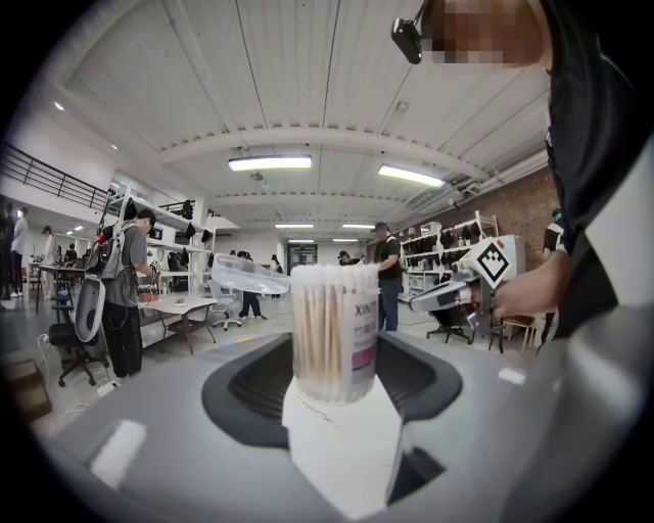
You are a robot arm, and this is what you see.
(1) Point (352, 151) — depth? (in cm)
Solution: 210.1 centimeters
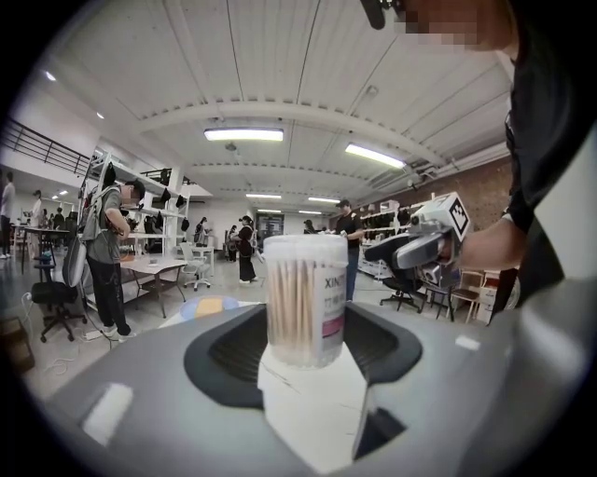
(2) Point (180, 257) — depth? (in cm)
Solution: 263.0 centimeters
